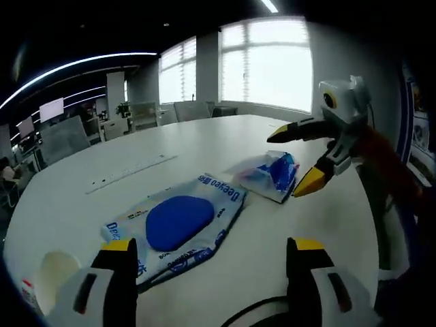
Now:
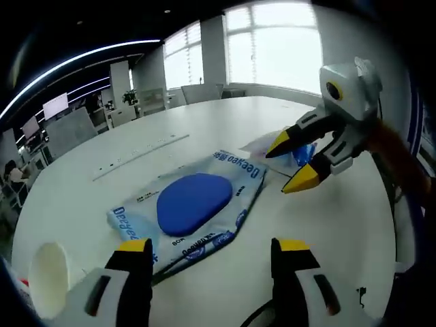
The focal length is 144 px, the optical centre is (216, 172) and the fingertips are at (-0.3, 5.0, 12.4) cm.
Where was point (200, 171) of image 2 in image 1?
[185, 193]
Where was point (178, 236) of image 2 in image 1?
[164, 251]
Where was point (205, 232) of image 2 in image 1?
[188, 248]
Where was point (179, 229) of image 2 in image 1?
[165, 245]
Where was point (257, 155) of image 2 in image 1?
[239, 178]
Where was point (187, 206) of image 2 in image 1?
[172, 224]
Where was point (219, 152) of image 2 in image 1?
[204, 176]
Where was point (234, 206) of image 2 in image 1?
[214, 226]
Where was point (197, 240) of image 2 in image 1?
[181, 255]
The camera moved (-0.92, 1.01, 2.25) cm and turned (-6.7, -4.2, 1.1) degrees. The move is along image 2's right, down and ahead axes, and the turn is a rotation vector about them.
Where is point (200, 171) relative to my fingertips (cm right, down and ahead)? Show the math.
Same point in image 1: (185, 193)
Lens distortion: small
With the camera's turn undone = (185, 193) rotated by (6.7, 4.2, -1.1) degrees = (196, 176)
Parallax in y = 176 − 171 = 5 px, too small to triangulate
Depth ≈ 22.4 cm
Right of the camera = (x − centre x) × depth ÷ focal length = (200 − 216) × 22.4 ÷ 144 = -2.5 cm
Down from the camera = (y − centre y) × depth ÷ focal length = (171 − 172) × 22.4 ÷ 144 = -0.2 cm
From the fingertips = (right, down, depth) − fingertips = (-2.5, -0.2, 22.4) − (-0.3, 5.0, 12.4) = (-2.2, -5.2, 10.0) cm
Between the fingers? no
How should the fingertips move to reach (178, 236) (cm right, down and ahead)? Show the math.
Same point in image 1: (164, 251)
Lens distortion: too large to triangulate
Depth ≈ 13.7 cm
Right of the camera ≈ -3.9 cm
Down from the camera ≈ 6.7 cm
From the fingertips = (right, down, depth) − fingertips = (-3.9, 6.7, 13.7) − (-0.3, 5.0, 12.4) = (-3.6, 1.7, 1.3) cm
Between the fingers? maybe
